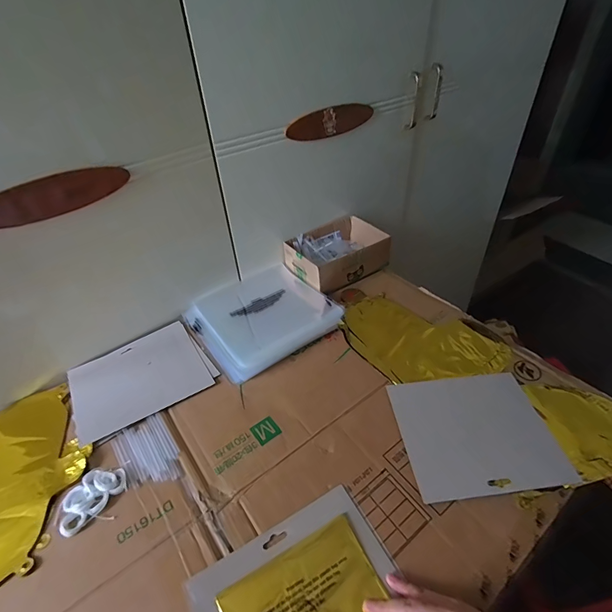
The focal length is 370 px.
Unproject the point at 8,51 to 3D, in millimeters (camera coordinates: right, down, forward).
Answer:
(-680, -583, 845)

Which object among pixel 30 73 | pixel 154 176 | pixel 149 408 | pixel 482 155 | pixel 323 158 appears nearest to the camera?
pixel 149 408

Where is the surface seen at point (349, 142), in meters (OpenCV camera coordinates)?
(0.093, -0.351, 0.796)

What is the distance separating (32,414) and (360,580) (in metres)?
0.51

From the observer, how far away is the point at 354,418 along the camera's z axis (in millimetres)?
517

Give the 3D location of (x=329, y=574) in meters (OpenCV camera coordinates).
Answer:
(0.024, 0.279, 0.383)

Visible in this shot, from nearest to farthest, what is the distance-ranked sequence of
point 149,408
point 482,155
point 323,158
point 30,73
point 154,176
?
point 149,408, point 154,176, point 323,158, point 30,73, point 482,155

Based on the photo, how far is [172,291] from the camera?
2.400 ft

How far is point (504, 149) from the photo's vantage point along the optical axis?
1233mm

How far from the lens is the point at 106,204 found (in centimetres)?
64.9

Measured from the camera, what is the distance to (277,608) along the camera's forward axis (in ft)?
1.18

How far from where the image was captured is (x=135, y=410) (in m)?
0.54

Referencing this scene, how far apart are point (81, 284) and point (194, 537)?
0.46m

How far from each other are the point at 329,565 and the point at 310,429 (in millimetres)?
159

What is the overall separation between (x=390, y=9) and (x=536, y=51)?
560 millimetres

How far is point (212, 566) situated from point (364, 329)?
402mm

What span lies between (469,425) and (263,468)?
0.32 m

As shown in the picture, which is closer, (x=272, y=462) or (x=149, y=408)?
(x=272, y=462)

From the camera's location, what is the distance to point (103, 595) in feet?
1.25

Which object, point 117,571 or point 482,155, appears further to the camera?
point 482,155

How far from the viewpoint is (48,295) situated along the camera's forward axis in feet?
2.00

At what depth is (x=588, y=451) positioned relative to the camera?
0.48 metres

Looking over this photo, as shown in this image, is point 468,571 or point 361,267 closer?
point 468,571
